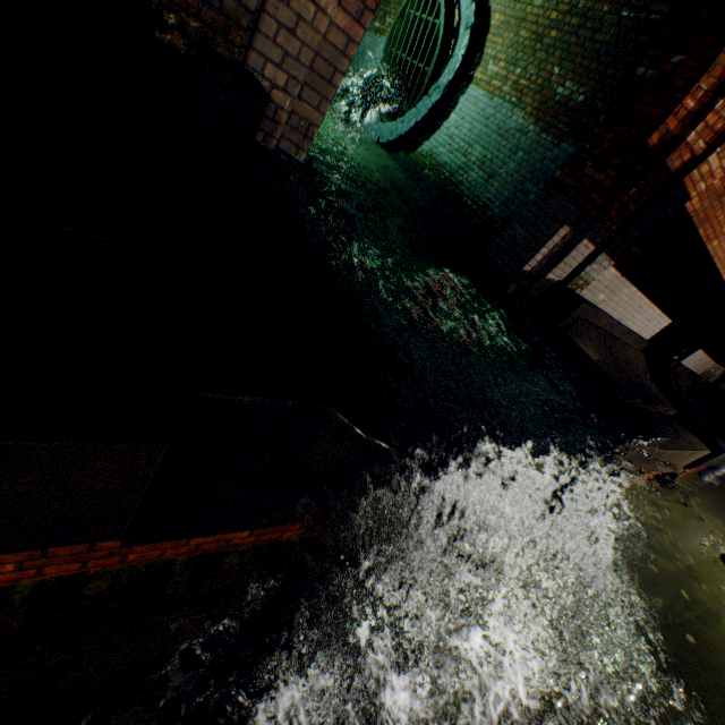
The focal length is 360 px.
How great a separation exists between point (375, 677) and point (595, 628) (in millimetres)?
5630

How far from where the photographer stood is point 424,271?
4.97 metres

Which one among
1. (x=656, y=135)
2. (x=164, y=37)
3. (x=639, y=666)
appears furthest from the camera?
(x=639, y=666)

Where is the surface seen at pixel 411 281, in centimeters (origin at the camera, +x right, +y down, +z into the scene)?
(59, -97, 433)

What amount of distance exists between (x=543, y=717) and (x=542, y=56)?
1162 centimetres

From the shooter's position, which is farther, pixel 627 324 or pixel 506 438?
pixel 627 324

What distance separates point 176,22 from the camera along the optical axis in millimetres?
1930

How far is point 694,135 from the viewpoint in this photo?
3820 mm

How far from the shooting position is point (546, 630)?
835 cm

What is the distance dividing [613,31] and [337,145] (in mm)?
4776

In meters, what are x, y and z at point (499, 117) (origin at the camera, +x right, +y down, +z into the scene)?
(2.36, -4.24, 6.27)

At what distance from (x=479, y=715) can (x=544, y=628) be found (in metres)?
3.03

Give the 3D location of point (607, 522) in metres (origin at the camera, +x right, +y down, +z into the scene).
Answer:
(8.05, 5.26, 11.90)

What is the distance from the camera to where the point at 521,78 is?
5.99 m

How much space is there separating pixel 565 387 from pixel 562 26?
5501mm

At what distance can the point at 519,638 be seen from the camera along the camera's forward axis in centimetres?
772

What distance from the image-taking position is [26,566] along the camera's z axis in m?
1.51

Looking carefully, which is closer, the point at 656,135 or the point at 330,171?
the point at 656,135

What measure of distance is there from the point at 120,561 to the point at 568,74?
7597 millimetres

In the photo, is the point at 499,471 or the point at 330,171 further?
the point at 330,171

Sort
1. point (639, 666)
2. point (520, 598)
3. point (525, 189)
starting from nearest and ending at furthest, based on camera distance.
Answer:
point (525, 189), point (520, 598), point (639, 666)

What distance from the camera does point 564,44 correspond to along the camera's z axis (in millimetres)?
5391

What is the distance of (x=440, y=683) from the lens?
612cm
